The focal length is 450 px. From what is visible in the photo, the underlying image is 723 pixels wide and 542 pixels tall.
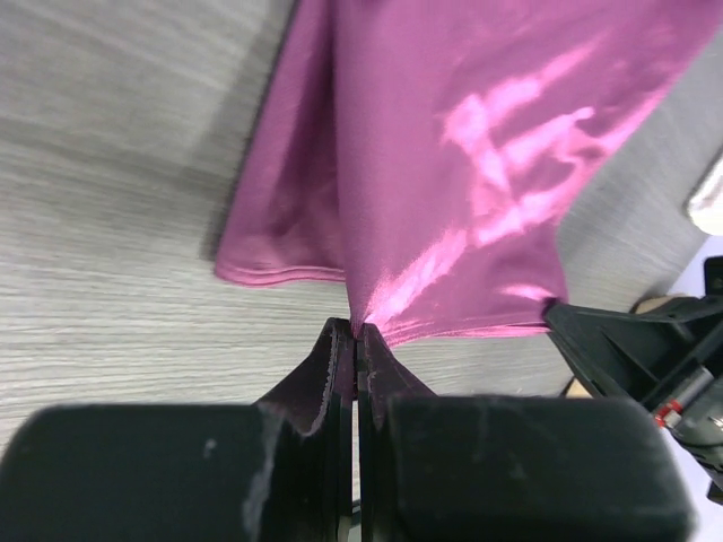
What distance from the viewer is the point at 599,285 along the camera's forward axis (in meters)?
0.464

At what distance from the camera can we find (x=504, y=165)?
245 millimetres

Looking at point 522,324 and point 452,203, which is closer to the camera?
point 452,203

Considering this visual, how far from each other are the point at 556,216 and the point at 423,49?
0.584 ft

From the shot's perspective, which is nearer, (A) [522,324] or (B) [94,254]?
(B) [94,254]

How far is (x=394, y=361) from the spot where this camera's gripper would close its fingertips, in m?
0.047

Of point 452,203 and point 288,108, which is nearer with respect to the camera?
point 288,108

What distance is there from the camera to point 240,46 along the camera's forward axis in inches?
5.25

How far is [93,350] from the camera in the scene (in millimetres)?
156

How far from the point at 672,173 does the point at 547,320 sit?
257 millimetres

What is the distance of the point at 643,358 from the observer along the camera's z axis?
0.943ft

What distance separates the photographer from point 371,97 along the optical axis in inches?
6.48

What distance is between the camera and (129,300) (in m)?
0.154

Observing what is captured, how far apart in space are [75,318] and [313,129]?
0.104m

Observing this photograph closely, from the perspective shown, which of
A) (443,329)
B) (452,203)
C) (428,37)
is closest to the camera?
(428,37)

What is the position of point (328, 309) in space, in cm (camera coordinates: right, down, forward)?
(-1.7, 1.8, 22.1)

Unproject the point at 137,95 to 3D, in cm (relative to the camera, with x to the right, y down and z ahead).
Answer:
(-6.3, -5.0, 12.4)

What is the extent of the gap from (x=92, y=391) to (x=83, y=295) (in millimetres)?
43

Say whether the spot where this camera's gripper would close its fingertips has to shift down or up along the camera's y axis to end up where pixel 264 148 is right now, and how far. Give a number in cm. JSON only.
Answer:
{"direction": "up", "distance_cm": 6.1}

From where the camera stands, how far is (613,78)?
10.26 inches

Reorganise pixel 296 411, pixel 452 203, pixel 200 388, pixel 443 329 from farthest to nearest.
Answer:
pixel 443 329 > pixel 452 203 > pixel 200 388 > pixel 296 411

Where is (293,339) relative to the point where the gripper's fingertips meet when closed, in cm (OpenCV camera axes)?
(-3.0, 1.4, 6.7)

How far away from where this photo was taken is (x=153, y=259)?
0.498 ft

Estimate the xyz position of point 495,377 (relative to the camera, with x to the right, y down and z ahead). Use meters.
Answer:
(0.125, 0.098, 0.416)

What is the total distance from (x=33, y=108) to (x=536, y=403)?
134mm

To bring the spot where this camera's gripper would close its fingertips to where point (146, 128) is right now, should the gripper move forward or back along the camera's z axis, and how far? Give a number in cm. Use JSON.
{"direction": "back", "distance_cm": 2.0}

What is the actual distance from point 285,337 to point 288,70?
4.67 inches
